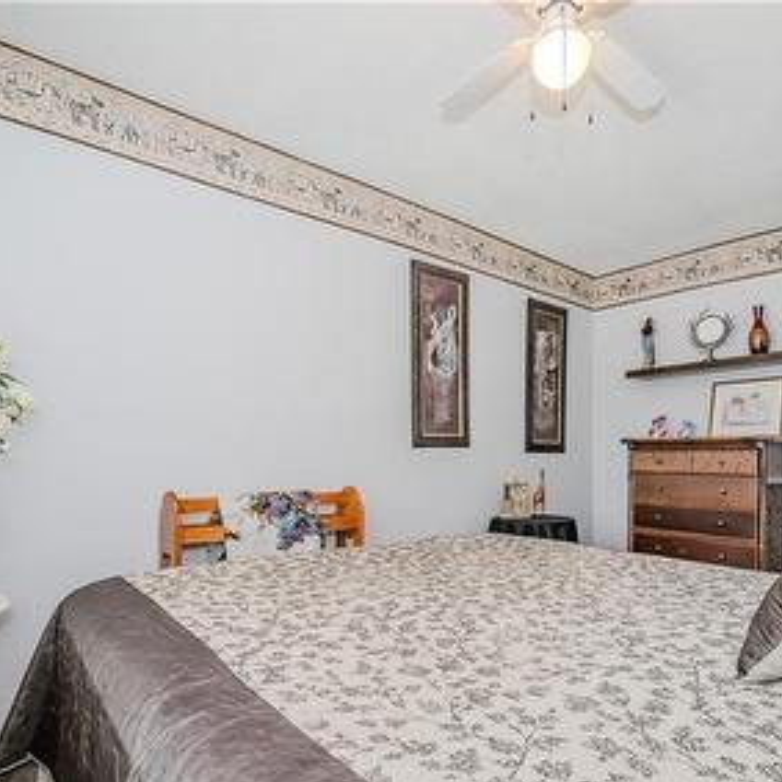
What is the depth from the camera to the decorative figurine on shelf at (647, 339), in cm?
437.5
